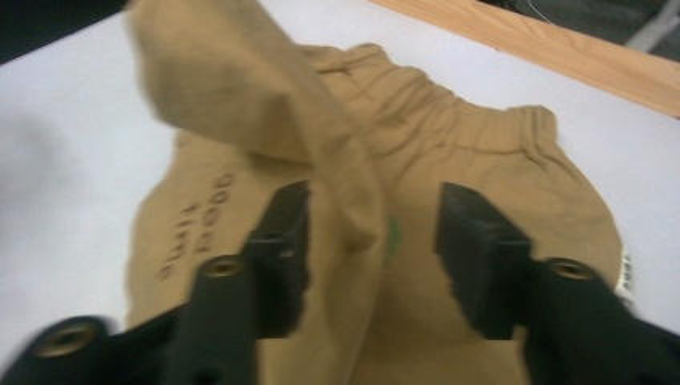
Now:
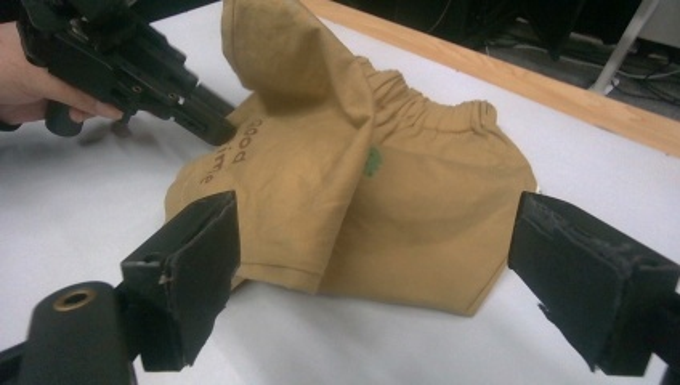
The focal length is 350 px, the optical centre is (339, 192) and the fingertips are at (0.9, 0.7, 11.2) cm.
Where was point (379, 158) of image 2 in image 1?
[397, 233]
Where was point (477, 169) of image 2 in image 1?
[534, 221]
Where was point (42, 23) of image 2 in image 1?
out of view
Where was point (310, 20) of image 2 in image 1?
[272, 79]
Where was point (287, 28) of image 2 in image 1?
[239, 91]
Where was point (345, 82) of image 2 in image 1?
[339, 170]
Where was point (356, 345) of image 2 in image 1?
out of view
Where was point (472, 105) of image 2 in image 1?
[522, 113]
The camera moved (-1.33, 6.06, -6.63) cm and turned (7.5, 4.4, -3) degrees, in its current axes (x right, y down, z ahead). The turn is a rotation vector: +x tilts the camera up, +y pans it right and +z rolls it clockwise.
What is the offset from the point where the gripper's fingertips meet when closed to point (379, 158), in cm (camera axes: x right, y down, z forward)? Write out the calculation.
Match in image 1: (397, 233)
Lens distortion: small
With the camera's turn undone = (397, 233) rotated by (-7.5, -4.4, 3) degrees = (367, 282)
Disparity in y = 282 - 158 = 124 px
Pixels from centre = 282 - 192 = 90 px
Depth = (focal length × move down - pixels from centre × move ahead) / disparity = (350 × 6.06 - 90 × (-6.63)) / 124 = (2121 - (-596.7)) / 124 = 2717.7 / 124 = 21.9 cm
Right of the camera = (x - centre x) × depth / focal length = (379 - 339) × 21.9 / 350 = 2.5 cm
Down from the camera = (y - centre y) × depth / focal length = (158 - 192) × 21.9 / 350 = -2.1 cm
From the fingertips = (right, down, depth) - fingertips = (2.5, -2.1, 21.9) - (0.9, 0.7, 11.2) = (1.6, -2.8, 10.7) cm
Between the fingers? no
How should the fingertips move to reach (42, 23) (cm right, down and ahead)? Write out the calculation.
Match in image 1: out of view, so can't triangulate
Depth by eye ≈ 20.2 cm
Right of the camera ≈ -17.3 cm
Down from the camera ≈ -9.8 cm
From the fingertips = (right, down, depth) - fingertips = (-17.3, -9.8, 20.2) - (0.9, 0.7, 11.2) = (-18.2, -10.5, 9.0) cm
Between the fingers? no
